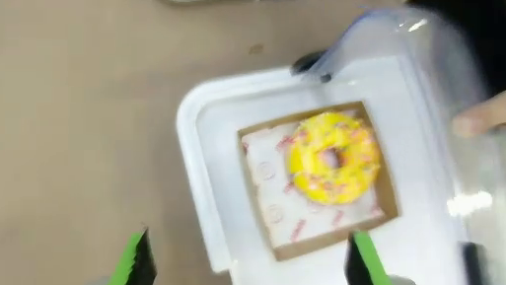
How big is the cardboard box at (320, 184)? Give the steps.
Real span ≈ 13.6 cm
Edges: (299, 114), (337, 242)
Span in pixels = sqrt((337 - 299)^2 + (242 - 114)^2) = 134 px
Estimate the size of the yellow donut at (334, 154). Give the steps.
Real span ≈ 9.2 cm
Edges: (333, 111), (333, 203)
Span in pixels = 203 - 111 = 92 px
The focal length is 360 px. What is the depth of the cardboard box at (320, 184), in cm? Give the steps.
Distance from the camera = focal length * real span / span in pixels = 360 * 13.6 / 134 = 36.5 cm
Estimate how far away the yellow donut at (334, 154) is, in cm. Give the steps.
Distance from the camera = focal length * real span / span in pixels = 360 * 9.2 / 92 = 36.0 cm
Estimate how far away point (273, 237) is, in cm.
34.8
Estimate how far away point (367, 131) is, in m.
0.35
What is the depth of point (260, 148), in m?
0.36
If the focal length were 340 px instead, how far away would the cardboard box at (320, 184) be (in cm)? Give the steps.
Distance from the camera = focal length * real span / span in pixels = 340 * 13.6 / 134 = 34.5 cm
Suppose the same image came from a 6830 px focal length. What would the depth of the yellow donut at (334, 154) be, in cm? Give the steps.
Distance from the camera = focal length * real span / span in pixels = 6830 * 9.2 / 92 = 683.0 cm
